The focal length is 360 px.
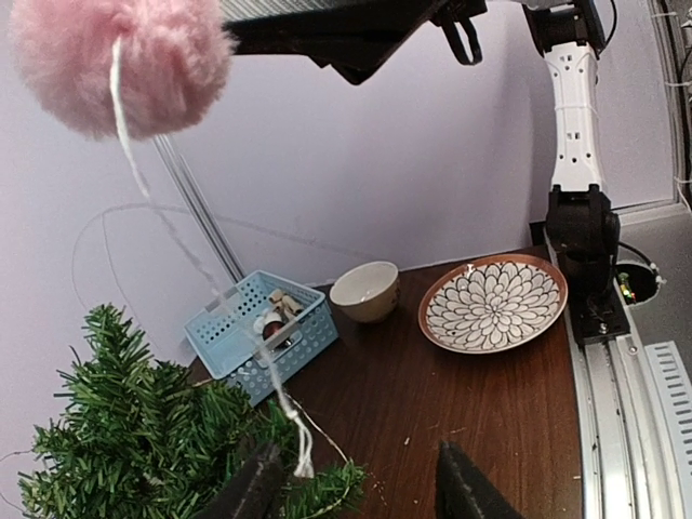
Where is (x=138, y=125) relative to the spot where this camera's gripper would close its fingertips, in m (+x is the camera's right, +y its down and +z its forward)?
(-0.047, -0.084, -0.029)

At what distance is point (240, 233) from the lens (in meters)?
0.866

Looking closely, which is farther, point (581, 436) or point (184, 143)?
point (184, 143)

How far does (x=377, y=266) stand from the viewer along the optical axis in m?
0.618

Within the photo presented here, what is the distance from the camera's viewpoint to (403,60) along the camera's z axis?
0.543 m

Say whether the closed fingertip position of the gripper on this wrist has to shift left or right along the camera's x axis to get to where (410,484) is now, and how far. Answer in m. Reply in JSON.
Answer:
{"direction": "right", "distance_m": 0.054}

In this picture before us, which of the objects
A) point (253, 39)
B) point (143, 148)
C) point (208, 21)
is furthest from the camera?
point (143, 148)

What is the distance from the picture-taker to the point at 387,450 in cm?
36.6

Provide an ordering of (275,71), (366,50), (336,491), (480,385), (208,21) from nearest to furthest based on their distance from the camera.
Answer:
(208,21) < (366,50) < (336,491) < (480,385) < (275,71)

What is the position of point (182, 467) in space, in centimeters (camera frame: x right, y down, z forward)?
(-10.0, 11.3, 17.3)

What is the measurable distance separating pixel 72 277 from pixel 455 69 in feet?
2.560

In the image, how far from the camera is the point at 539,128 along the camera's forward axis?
0.531 meters

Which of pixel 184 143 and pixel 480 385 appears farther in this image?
pixel 184 143

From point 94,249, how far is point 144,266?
0.123 metres

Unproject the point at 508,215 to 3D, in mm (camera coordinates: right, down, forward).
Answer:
(286, -104, 634)

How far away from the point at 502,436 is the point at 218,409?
0.283 metres

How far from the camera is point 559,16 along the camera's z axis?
0.329 m

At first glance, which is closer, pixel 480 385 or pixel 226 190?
pixel 480 385

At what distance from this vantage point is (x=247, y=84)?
649mm

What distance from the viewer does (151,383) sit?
0.180 meters

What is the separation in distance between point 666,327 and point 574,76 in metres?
0.317

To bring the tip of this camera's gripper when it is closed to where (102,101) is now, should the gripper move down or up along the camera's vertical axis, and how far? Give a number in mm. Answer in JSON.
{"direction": "up", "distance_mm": 88}

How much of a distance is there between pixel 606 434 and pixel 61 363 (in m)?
0.798

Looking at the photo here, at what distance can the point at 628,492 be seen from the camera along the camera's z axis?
0.680ft

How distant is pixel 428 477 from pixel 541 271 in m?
0.321

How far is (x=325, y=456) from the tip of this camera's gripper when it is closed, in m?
0.340

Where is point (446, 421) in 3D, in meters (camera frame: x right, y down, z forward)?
(0.100, 0.165, 0.370)
